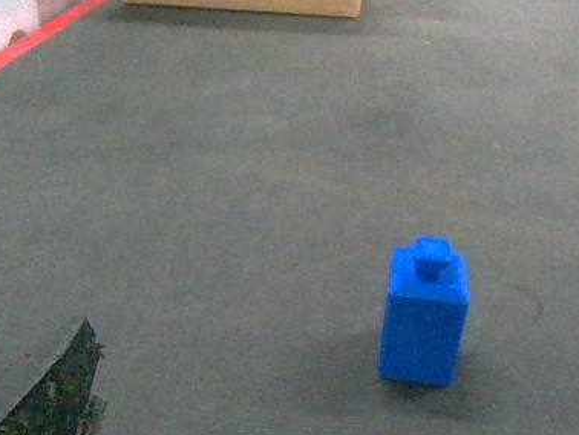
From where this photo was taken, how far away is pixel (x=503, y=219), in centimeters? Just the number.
55.6
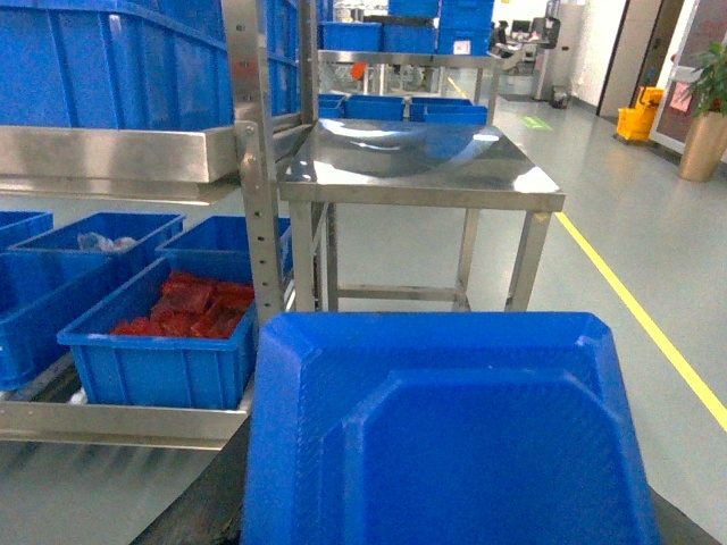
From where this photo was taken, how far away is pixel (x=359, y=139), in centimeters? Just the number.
120.9
